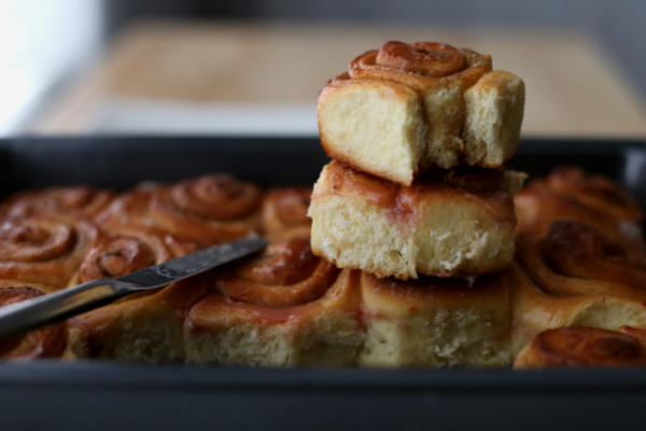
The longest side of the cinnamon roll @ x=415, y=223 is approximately 7cm.
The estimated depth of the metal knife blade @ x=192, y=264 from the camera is 44cm.
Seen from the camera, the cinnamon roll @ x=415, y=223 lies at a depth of 40cm.
